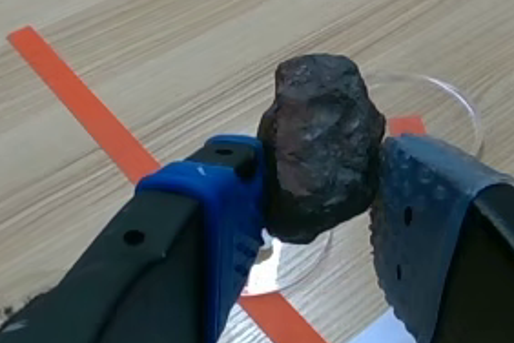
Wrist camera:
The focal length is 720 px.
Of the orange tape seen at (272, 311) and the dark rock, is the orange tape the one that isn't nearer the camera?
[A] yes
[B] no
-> A
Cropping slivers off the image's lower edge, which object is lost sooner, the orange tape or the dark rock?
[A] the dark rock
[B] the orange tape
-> B
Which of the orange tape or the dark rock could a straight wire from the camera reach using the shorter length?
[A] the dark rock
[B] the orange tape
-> A
